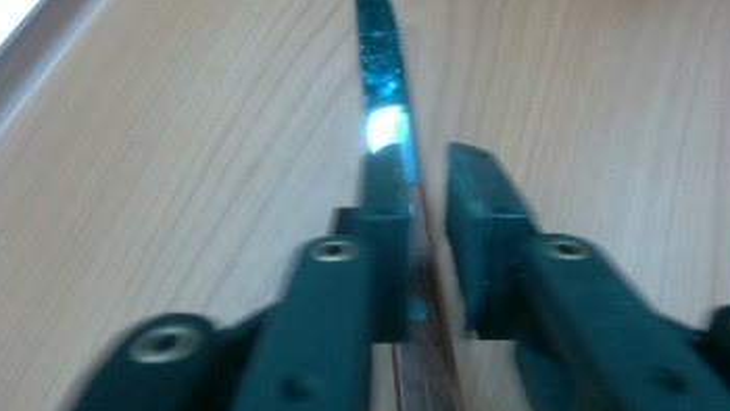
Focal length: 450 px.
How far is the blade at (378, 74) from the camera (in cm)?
15.0
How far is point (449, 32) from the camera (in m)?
0.163
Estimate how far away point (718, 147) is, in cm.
13.3
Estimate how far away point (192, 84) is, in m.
0.165
